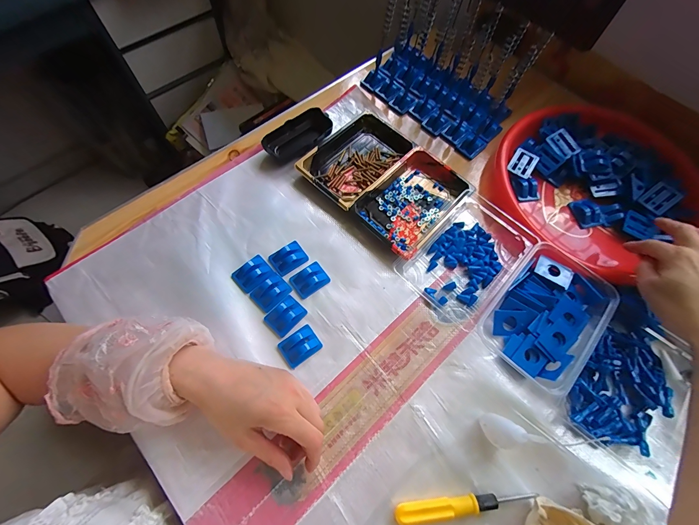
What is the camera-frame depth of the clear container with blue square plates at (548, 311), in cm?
39.1
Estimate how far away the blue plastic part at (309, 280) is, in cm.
40.6
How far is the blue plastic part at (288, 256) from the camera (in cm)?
41.4
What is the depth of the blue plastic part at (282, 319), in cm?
38.6
